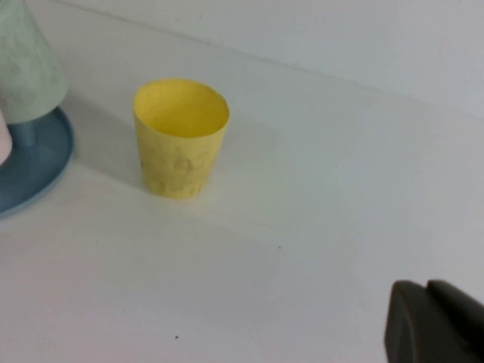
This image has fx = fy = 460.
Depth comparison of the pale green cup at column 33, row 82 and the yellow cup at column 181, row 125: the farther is the yellow cup.
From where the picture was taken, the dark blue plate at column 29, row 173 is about 38.7 cm away.
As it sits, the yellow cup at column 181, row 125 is 8.4 cm tall.
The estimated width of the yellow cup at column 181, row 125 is 6.5 cm.
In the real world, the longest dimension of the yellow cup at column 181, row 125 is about 10.0 cm.
